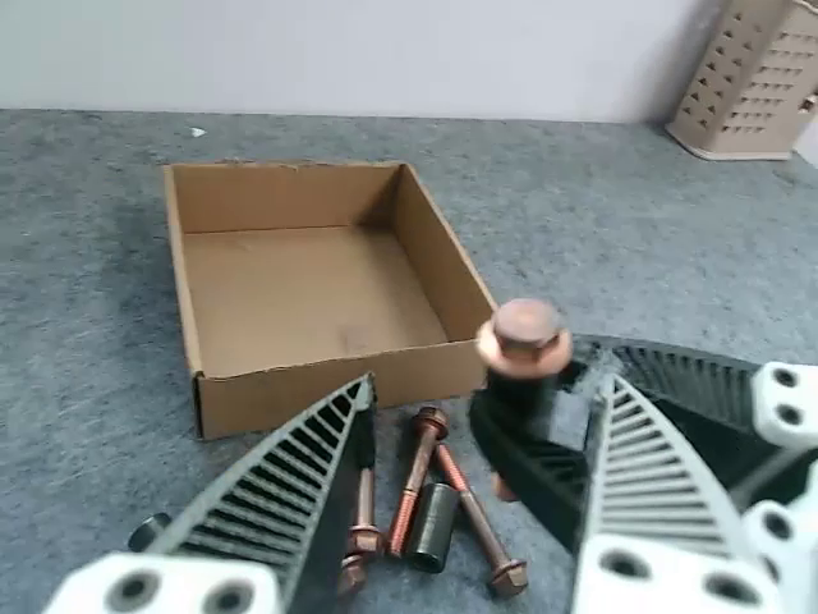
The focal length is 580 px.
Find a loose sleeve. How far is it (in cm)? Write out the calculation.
Position in the image: (435, 527)
Endpoints: (422, 569), (443, 483)
Apparent size = √((443 - 422)² + (569 - 483)²) = 89 px
Real size ≈ 3.6 cm
Depth = focal length · real size / apparent size = 580 · 3.6 / 89 = 23.5 cm
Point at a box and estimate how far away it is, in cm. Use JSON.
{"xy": [320, 379], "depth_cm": 25.5}
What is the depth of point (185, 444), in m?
0.27
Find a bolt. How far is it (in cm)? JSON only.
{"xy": [524, 339], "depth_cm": 12.1}
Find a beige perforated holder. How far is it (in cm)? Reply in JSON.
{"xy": [756, 76], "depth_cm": 53.7}
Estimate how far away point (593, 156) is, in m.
0.54
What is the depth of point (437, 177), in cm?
46.1
